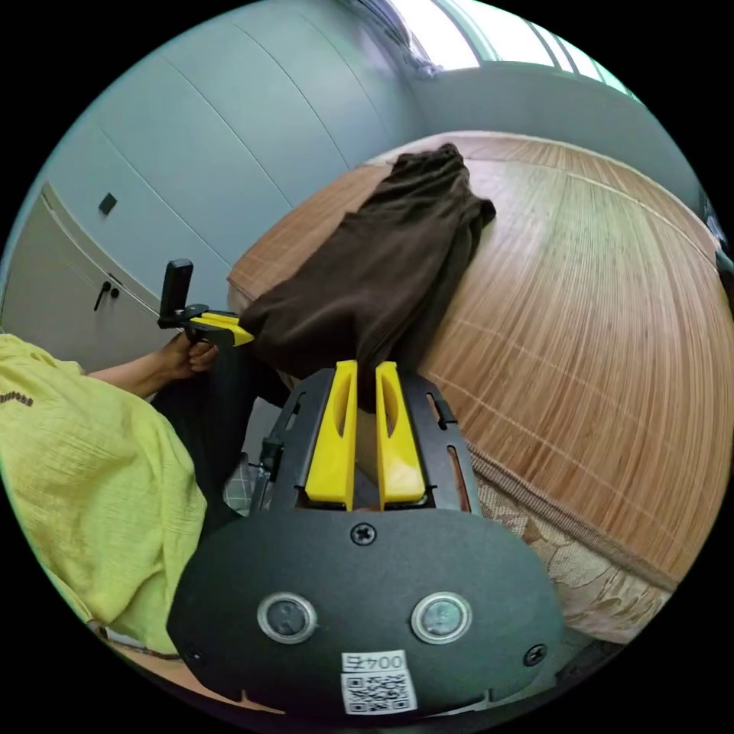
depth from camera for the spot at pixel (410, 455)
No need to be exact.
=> Its depth is about 7 centimetres.
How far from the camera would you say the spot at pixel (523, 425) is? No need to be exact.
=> Maybe 14 centimetres.
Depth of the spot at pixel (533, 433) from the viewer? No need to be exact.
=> Roughly 14 centimetres.
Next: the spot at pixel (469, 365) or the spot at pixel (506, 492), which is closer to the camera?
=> The spot at pixel (506, 492), by the look of it.
